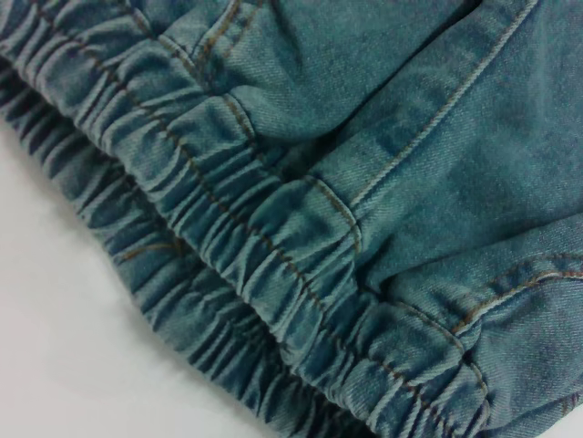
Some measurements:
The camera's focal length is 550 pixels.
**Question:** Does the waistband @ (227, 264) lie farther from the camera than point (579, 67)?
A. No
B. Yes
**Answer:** A

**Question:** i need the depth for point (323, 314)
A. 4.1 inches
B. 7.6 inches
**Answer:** B

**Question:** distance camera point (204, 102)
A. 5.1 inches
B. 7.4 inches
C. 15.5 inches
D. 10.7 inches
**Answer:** B

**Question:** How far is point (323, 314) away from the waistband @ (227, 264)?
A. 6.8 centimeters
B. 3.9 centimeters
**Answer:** B

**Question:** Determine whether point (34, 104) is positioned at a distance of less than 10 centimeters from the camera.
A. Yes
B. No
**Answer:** B

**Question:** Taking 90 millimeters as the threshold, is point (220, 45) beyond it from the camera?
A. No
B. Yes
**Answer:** B

